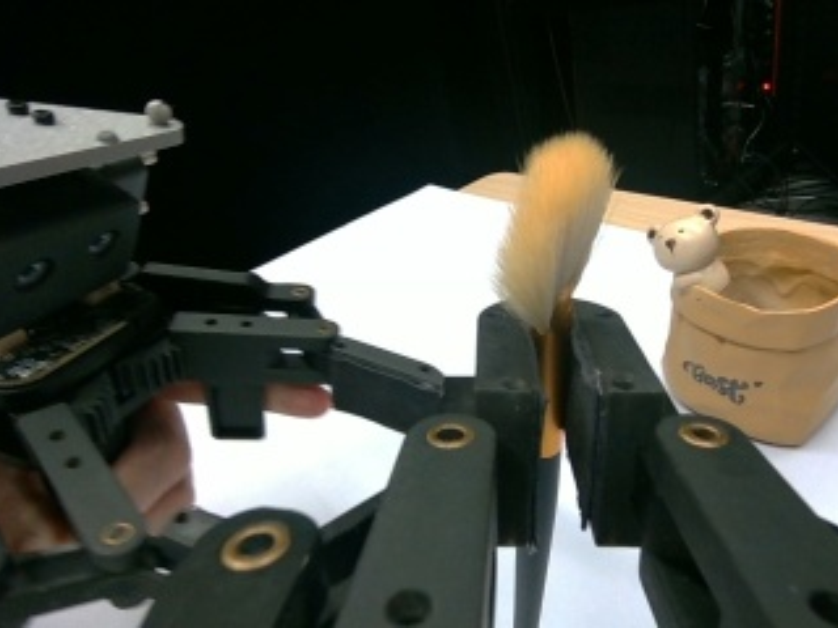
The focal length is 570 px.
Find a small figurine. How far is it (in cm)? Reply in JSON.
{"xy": [684, 242], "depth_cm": 23.7}
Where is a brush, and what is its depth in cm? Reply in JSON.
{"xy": [561, 202], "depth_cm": 8.9}
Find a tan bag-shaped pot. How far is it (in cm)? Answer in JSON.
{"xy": [758, 357], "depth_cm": 23.4}
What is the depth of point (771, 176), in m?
1.833
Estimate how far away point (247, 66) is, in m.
1.104
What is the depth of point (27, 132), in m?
0.141
